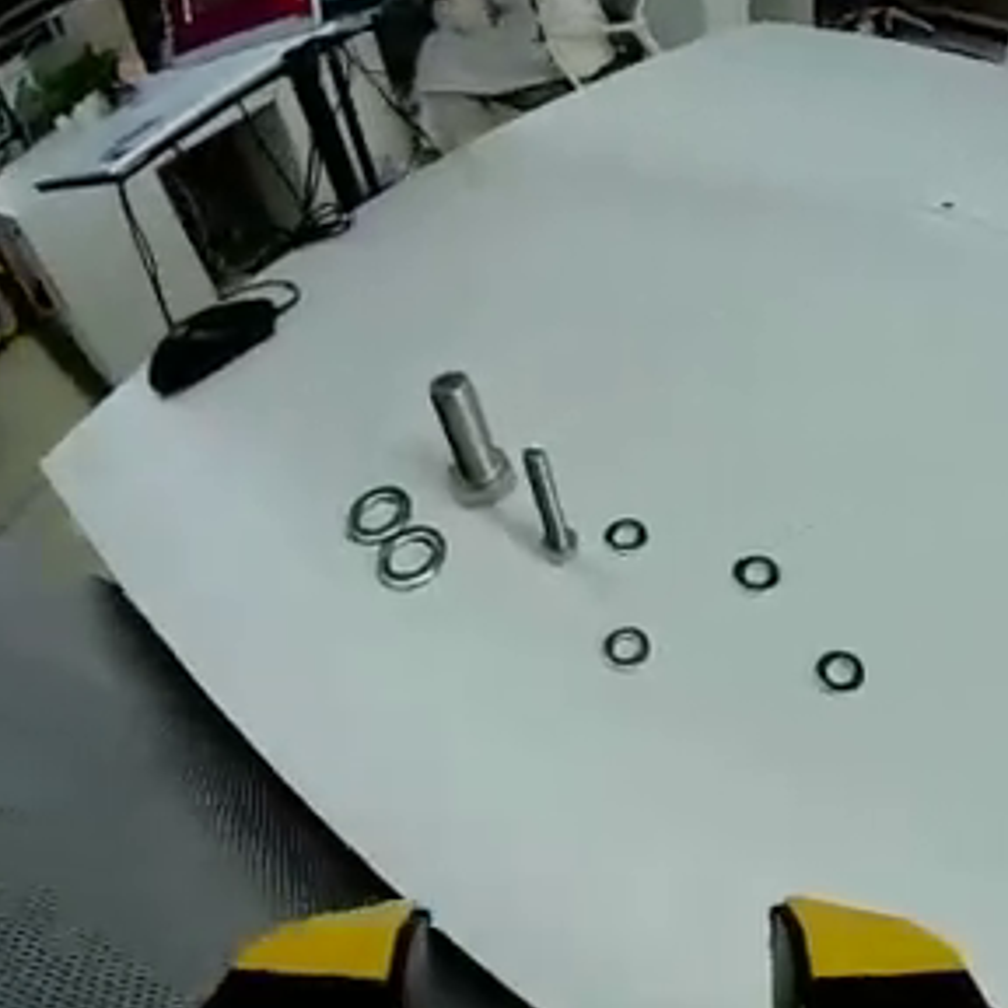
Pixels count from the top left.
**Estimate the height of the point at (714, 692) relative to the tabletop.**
0 cm

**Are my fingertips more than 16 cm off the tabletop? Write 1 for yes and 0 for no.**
0

